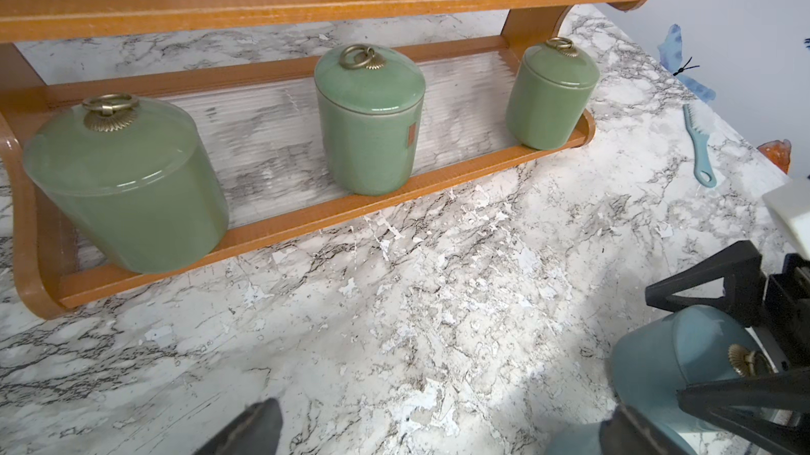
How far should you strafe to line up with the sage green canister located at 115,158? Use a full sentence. Taken left-right from the claw, the sage green canister located at 115,158 is located 6.4 inches to the left.
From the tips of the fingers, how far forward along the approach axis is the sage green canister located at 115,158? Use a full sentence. The fingertips would come level with the sage green canister located at 115,158 after a forward move of 4.2 inches.
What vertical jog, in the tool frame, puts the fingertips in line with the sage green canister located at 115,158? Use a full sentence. Viewed through the wrist-mounted camera, the sage green canister located at 115,158 is displaced vertically from the gripper's boresight by 1.5 inches up.
